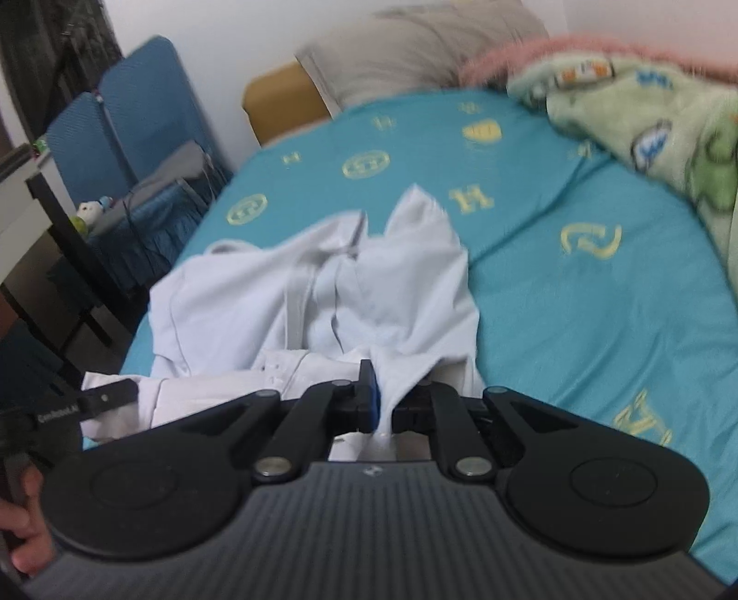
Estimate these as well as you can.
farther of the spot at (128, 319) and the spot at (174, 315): The spot at (128, 319)
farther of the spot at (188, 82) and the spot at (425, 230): The spot at (188, 82)
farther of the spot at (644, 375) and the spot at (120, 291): The spot at (120, 291)
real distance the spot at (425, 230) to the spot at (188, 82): 116.5 centimeters
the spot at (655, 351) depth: 18.3 centimeters
